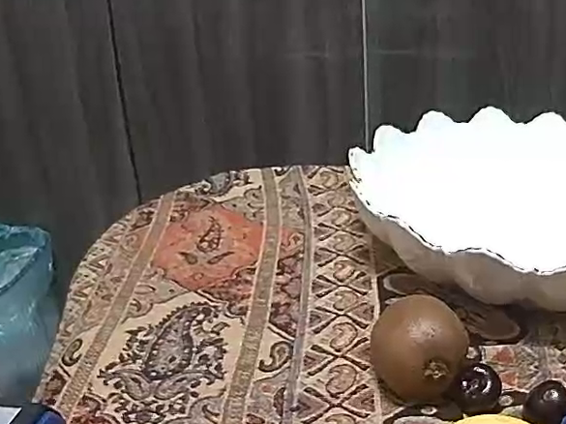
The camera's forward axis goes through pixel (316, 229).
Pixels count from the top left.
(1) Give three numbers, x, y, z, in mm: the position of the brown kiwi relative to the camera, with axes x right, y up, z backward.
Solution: (57, -60, -316)
